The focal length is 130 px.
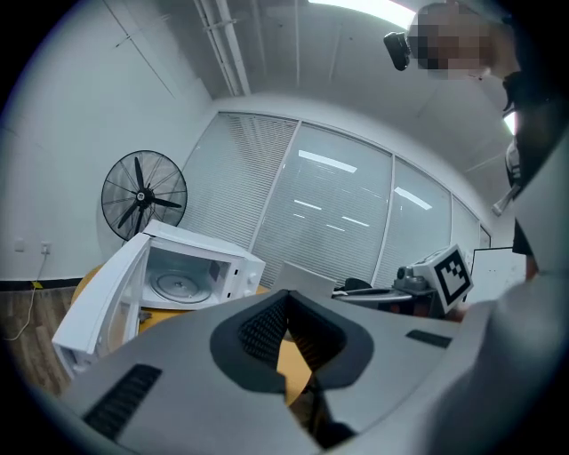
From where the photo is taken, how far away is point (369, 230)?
1072mm

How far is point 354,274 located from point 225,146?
70.55 inches

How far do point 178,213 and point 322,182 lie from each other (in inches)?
52.00

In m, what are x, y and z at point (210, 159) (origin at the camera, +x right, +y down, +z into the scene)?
(-0.812, -0.723, 1.240)

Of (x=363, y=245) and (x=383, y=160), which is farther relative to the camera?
(x=383, y=160)

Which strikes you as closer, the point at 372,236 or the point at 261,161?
the point at 372,236

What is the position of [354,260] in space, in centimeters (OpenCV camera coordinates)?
(57.5, 28.9, 103.9)

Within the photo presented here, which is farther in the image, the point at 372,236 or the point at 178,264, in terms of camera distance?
the point at 372,236

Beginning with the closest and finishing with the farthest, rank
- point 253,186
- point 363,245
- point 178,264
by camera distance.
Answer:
point 178,264
point 363,245
point 253,186

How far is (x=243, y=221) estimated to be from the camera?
112.3 cm

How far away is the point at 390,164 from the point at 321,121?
0.91 metres

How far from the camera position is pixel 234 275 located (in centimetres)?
48.9

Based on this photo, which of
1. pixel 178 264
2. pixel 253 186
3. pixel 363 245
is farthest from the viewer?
pixel 253 186

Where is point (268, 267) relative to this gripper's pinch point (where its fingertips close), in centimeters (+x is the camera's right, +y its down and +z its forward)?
(-14.5, 27.5, 94.3)

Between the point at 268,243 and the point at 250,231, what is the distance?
0.19m

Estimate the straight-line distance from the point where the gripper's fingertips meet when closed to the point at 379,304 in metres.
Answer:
0.11

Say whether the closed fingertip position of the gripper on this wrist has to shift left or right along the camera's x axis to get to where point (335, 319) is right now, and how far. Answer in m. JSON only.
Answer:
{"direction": "right", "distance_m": 0.018}

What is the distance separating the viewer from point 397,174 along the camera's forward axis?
1146 millimetres

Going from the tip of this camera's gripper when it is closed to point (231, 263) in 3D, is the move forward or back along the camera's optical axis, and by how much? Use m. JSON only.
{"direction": "forward", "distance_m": 0.367}

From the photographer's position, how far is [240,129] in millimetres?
1288

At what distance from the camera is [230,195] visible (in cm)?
116.6

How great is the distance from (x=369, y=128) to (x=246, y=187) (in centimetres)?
158.4

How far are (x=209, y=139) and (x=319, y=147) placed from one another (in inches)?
49.60

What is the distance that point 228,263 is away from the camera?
19.20 inches

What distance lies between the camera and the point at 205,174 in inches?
47.82

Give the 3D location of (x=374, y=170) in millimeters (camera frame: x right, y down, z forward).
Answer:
(902, -576, 1158)

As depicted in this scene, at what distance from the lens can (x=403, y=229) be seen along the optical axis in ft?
3.48
